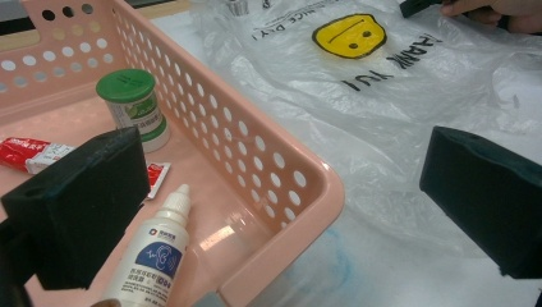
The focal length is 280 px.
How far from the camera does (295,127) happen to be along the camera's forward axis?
26.0 centimetres

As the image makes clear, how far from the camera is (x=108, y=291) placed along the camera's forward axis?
13.5 centimetres

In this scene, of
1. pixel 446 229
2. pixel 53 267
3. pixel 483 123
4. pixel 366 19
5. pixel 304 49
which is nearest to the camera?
pixel 53 267

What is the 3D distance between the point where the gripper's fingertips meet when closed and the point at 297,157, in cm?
2.4

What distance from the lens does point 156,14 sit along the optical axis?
0.436m

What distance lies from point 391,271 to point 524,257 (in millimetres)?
133

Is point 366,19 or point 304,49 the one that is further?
point 366,19

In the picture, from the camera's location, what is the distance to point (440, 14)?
420 mm

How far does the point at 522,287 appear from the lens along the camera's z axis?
0.572ft

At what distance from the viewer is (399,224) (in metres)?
0.199

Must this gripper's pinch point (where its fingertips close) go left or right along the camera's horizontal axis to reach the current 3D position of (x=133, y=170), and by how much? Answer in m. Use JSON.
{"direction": "left", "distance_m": 0.043}

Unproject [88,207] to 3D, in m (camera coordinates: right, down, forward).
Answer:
(-0.040, 0.012, 0.061)

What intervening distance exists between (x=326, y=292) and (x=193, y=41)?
1.084 ft

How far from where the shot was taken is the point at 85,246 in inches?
2.34

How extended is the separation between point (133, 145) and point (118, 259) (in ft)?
0.423

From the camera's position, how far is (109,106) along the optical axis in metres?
0.197

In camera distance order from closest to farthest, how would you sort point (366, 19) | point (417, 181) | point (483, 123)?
point (417, 181) → point (483, 123) → point (366, 19)

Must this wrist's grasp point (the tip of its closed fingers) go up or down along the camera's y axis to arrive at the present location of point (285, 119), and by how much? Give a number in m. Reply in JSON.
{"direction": "up", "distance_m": 0.028}

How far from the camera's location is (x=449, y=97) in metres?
0.305

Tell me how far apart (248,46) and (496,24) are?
37.4cm

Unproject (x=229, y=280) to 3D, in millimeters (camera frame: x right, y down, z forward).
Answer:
(-13, 41, 89)

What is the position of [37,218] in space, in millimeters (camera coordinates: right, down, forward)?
(-44, 12, 52)

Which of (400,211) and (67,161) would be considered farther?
(400,211)

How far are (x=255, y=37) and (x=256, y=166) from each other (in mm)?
250

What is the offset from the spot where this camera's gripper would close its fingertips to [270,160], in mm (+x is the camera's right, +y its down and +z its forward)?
(-5, 8, 41)

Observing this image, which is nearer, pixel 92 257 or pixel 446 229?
pixel 92 257

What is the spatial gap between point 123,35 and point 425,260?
30.8 cm
